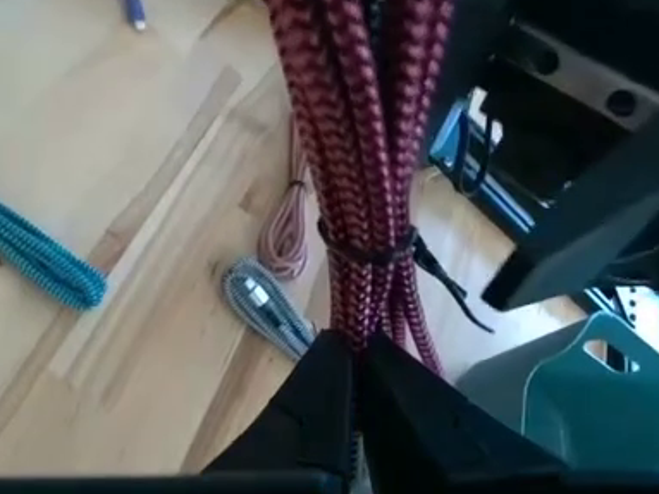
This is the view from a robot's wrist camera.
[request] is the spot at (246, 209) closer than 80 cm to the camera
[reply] yep
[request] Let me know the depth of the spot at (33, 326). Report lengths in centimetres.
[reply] approximately 27.3 cm
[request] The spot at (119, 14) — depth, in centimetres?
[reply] approximately 36.4 cm
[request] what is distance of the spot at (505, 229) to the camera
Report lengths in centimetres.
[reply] approximately 57.0 cm
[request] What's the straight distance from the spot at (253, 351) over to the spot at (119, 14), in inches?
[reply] approximately 9.4 in
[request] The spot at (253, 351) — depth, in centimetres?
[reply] approximately 34.9 cm
